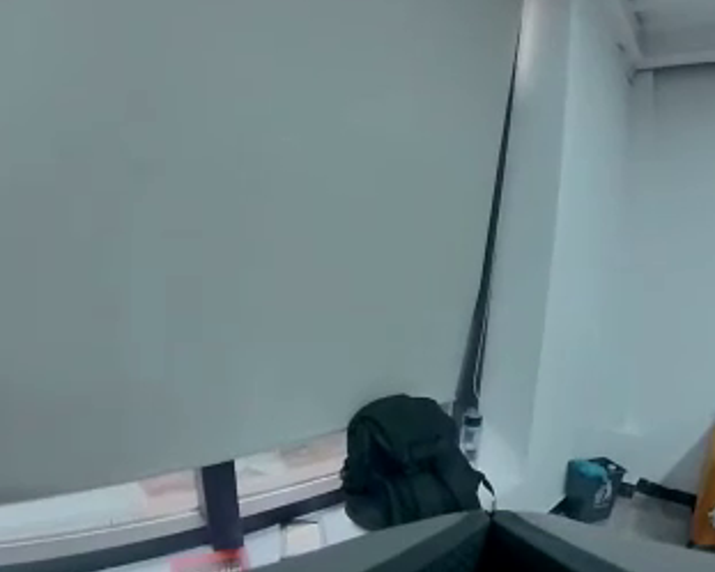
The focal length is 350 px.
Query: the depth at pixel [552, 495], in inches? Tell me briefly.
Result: Roughly 45.7 inches.
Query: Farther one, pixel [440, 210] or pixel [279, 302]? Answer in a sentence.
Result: Pixel [440, 210] lies farther out.
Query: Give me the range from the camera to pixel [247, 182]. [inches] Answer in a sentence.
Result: The depth is 28.0 inches.
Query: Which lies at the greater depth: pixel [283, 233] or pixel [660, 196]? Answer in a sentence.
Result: The more distant is pixel [660, 196].
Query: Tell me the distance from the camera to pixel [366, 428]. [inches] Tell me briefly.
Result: Looks like 32.8 inches.
